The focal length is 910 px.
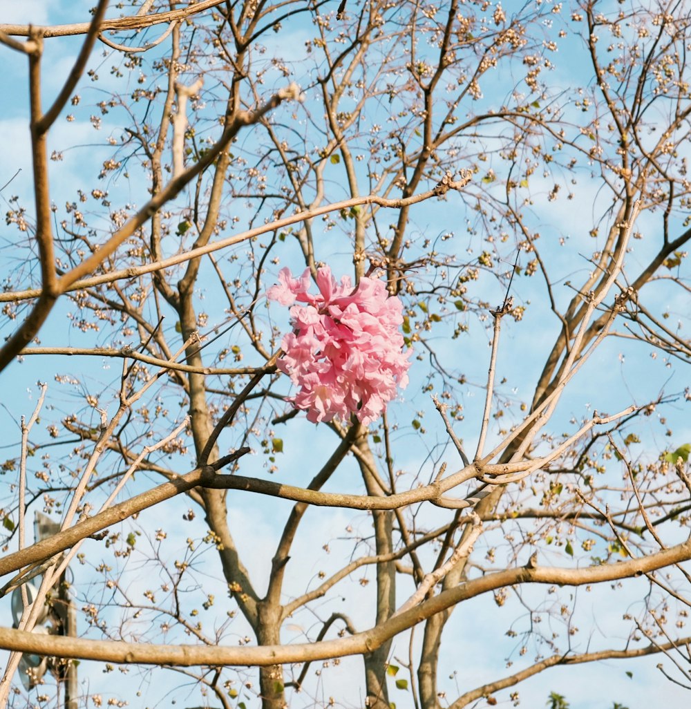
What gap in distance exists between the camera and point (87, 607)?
20.0 feet

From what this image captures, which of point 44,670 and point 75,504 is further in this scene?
point 44,670

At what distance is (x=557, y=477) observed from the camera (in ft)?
22.0

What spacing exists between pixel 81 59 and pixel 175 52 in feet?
20.6

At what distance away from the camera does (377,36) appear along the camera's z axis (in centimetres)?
719

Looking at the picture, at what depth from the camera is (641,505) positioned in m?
2.69

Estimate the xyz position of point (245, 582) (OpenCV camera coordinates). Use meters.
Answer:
(-0.71, 1.62, 6.45)

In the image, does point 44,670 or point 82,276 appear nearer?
point 82,276

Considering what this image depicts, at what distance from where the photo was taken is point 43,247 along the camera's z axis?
1.33 m

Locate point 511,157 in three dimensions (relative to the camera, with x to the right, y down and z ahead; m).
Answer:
(1.20, -1.43, 6.58)

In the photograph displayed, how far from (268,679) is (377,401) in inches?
175

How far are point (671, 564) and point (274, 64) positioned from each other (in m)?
5.74

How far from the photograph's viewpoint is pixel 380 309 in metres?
2.14

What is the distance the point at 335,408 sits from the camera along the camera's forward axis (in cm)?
217

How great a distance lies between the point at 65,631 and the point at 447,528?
280cm

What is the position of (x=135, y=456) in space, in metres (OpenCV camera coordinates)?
(-1.49, 0.72, 6.45)

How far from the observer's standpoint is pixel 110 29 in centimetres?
234

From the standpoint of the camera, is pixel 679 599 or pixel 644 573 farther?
pixel 679 599

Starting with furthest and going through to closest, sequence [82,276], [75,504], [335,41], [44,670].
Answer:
[335,41] > [44,670] > [75,504] > [82,276]

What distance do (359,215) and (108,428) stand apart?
4464 mm

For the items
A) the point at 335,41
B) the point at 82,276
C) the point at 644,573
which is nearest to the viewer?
the point at 82,276

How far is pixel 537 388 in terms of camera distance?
264 inches

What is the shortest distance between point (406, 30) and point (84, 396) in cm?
354
